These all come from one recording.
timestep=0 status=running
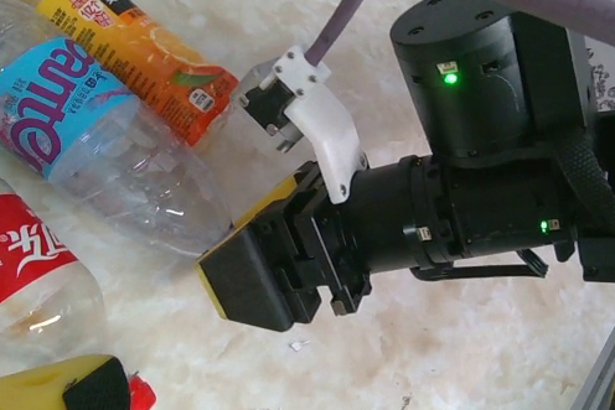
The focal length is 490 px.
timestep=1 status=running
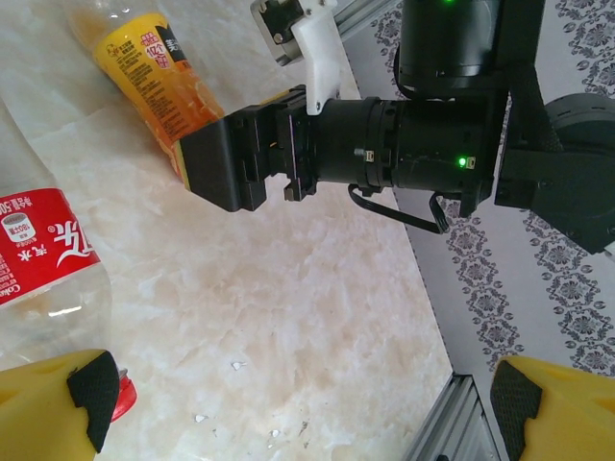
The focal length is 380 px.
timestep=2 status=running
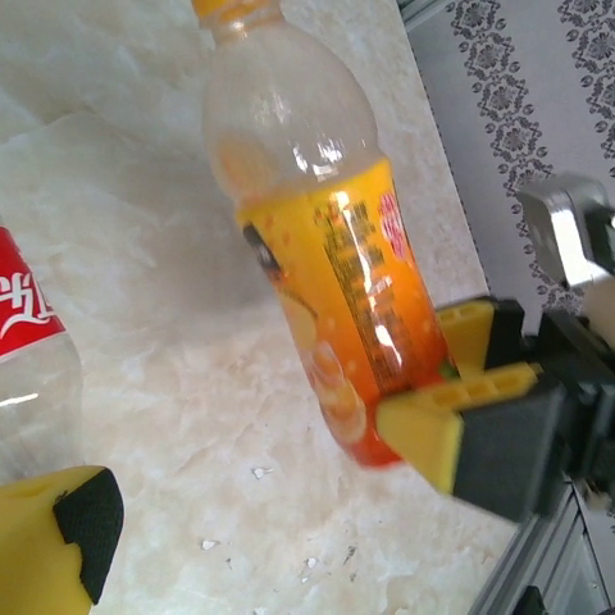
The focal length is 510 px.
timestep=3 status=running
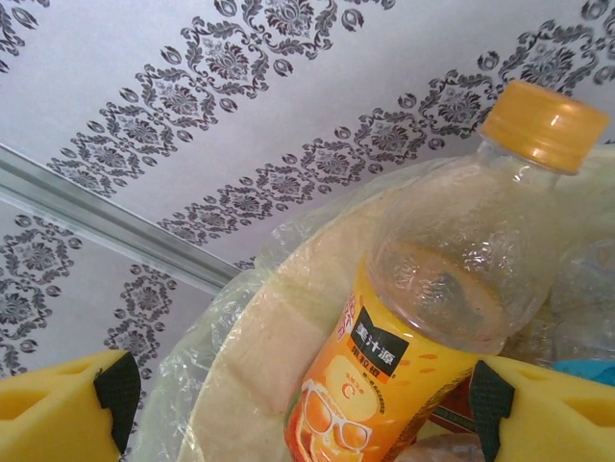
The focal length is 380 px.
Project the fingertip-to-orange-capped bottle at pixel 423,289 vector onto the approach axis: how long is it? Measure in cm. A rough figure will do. approximately 4 centimetres
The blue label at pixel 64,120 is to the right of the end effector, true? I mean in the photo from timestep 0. no
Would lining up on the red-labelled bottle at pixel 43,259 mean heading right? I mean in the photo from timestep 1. no
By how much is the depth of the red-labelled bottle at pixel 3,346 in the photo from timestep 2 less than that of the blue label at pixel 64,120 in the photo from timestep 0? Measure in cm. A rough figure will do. 8 centimetres
